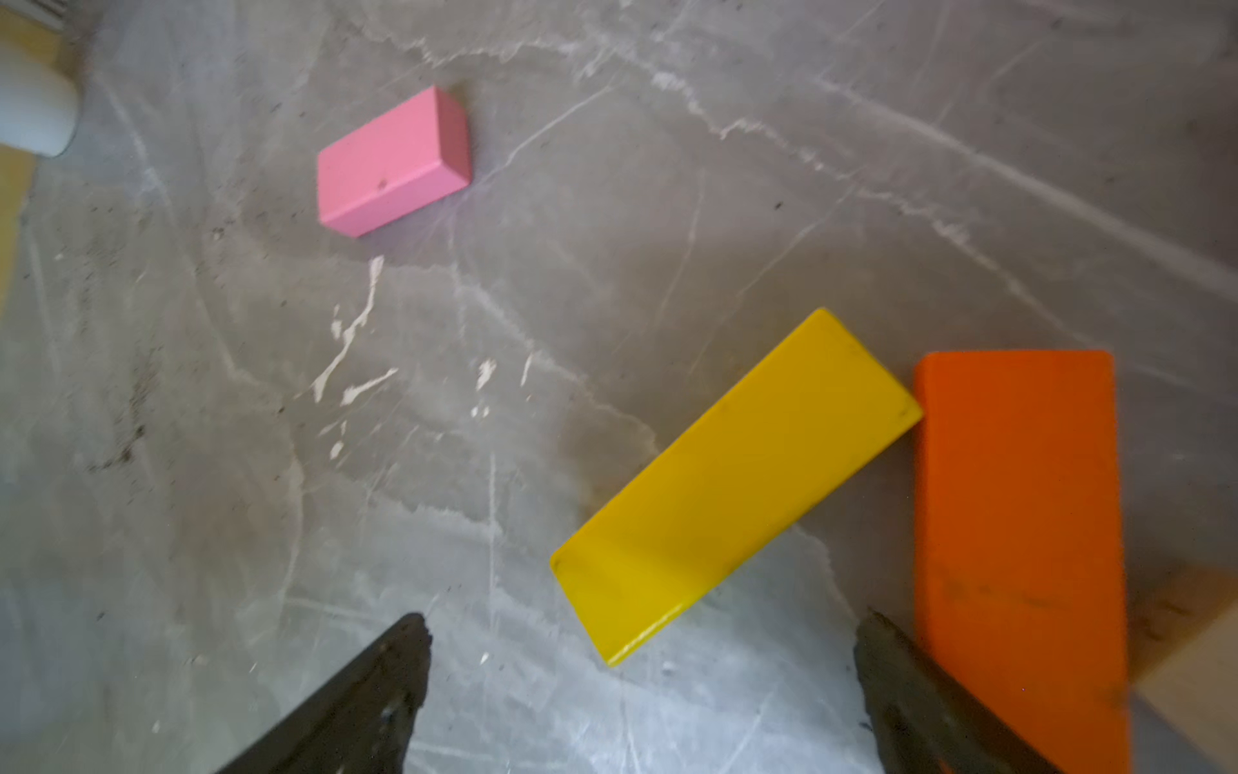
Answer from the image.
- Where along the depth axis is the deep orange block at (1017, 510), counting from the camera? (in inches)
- The depth is 3.1 inches.
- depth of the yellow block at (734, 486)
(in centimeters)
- Around 9.3 centimeters.
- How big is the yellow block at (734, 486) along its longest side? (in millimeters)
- It comes to about 84 millimeters.
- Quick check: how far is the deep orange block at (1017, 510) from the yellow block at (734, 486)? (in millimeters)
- Just about 51 millimeters.
